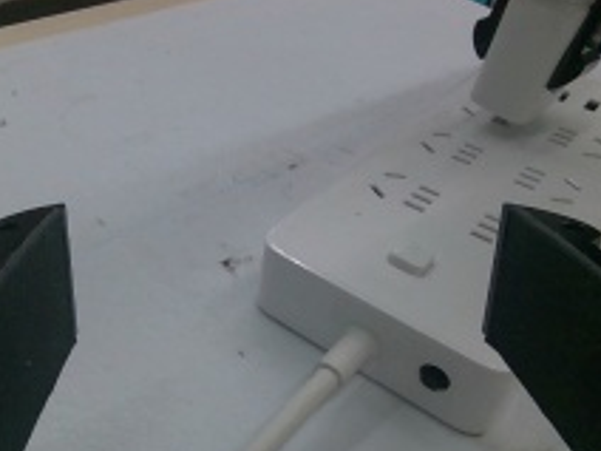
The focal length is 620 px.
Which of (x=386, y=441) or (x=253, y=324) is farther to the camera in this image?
(x=253, y=324)

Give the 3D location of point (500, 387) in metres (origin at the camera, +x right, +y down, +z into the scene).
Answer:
(0.053, 0.044, 0.173)

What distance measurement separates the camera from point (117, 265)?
0.744 ft

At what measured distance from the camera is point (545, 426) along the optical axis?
0.636ft

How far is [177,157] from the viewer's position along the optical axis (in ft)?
0.949

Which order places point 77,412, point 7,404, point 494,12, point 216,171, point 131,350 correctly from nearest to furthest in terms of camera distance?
point 7,404 < point 77,412 < point 131,350 < point 494,12 < point 216,171

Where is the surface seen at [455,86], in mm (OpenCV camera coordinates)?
(90, -82, 378)

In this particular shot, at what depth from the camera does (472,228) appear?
21.9cm

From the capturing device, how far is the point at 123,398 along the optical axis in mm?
181

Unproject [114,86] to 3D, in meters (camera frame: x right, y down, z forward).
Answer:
(-0.106, -0.079, 0.341)

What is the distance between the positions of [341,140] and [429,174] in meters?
0.082

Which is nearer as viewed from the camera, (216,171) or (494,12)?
(494,12)

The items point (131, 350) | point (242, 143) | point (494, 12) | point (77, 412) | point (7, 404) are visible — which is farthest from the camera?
point (242, 143)

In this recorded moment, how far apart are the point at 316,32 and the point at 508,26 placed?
199 mm

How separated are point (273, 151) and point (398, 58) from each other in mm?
145

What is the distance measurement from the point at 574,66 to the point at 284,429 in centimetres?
18.0

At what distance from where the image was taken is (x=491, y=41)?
259mm

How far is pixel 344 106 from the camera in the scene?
0.346 meters

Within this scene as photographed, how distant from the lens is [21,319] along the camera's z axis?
77mm

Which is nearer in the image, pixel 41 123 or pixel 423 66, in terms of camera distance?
pixel 41 123

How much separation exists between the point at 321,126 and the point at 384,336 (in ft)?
0.535

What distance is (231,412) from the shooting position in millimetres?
183

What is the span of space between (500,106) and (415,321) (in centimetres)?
12.5
